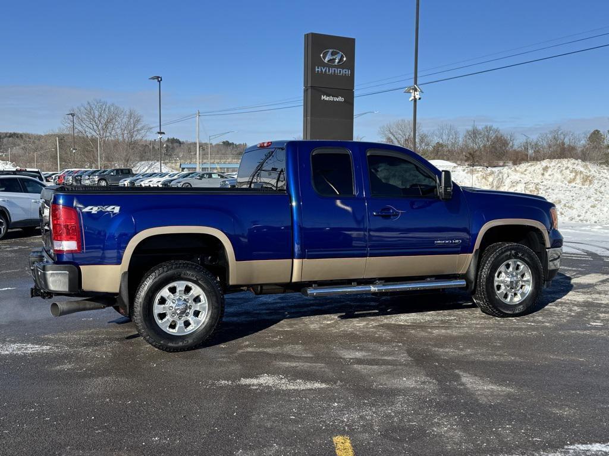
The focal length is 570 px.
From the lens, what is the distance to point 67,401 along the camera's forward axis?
4.41 metres

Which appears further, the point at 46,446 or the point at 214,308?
the point at 214,308

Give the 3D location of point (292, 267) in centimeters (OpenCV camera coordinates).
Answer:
(-12, 41, 602)

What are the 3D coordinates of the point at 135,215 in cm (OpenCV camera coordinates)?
(-159, -11, 540)

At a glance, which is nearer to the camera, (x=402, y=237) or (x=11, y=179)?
(x=402, y=237)

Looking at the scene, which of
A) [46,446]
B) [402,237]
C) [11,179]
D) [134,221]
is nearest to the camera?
[46,446]

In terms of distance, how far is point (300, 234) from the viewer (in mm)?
5945

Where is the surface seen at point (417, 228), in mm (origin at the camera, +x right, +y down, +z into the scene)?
(1275, 3, 6453)

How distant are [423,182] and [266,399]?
3.36 m

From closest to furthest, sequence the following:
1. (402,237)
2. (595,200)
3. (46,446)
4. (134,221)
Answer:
(46,446)
(134,221)
(402,237)
(595,200)

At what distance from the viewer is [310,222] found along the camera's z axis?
235 inches

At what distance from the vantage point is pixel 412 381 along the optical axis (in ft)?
15.8

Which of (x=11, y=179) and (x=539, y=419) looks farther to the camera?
(x=11, y=179)

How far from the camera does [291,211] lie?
233 inches

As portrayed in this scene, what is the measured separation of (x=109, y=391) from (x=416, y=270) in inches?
140

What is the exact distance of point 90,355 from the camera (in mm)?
5582

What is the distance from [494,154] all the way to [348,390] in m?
70.5

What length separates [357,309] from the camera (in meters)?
7.46

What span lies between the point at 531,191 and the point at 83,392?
2140 centimetres

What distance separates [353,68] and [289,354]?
18.1m

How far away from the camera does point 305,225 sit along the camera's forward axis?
5957 millimetres

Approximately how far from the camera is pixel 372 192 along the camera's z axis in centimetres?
634

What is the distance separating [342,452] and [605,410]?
2071 millimetres
